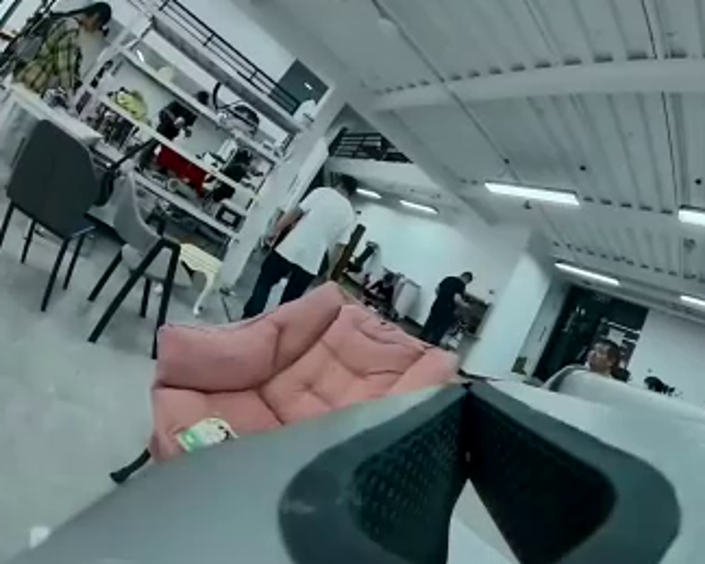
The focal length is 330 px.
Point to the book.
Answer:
(203,432)

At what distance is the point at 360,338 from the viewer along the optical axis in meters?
1.180

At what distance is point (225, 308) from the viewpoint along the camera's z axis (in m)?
3.029

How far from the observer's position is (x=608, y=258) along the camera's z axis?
12.597 ft

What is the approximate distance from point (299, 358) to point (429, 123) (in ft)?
11.008

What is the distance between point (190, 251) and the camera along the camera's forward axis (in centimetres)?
245.4

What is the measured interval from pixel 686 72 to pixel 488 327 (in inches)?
154.42

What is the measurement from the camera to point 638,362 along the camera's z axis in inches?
141.49

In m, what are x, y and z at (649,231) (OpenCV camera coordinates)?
(3.322, -0.462, 2.719)

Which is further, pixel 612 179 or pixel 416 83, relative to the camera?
pixel 416 83

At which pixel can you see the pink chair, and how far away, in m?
(305,353), 1.198 m

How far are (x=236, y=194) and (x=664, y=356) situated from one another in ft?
19.488

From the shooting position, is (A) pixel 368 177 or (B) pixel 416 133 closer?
(B) pixel 416 133

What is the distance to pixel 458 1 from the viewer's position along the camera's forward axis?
163.6 cm

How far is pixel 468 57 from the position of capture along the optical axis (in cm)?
212.3

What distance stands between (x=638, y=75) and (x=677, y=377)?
453.9 centimetres

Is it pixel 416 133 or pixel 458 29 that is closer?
pixel 458 29

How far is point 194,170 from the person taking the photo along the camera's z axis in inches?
125.83

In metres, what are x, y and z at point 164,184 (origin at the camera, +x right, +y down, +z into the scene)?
(-1.703, -0.792, 2.850)
